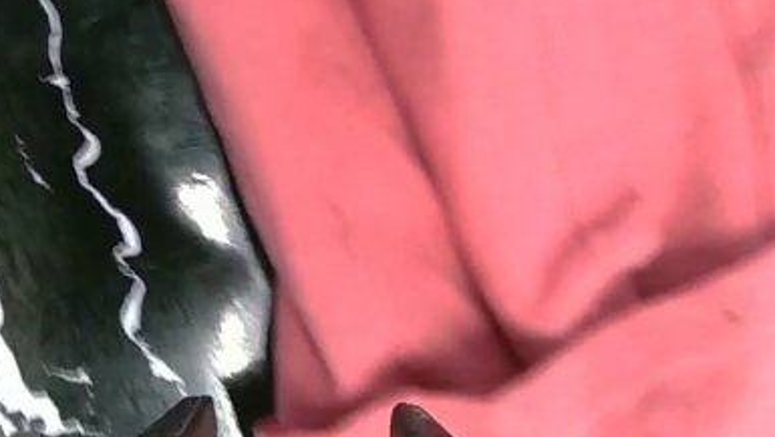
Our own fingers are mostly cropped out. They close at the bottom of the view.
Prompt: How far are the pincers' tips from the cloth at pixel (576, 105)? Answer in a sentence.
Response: The gap is 0.117 meters.

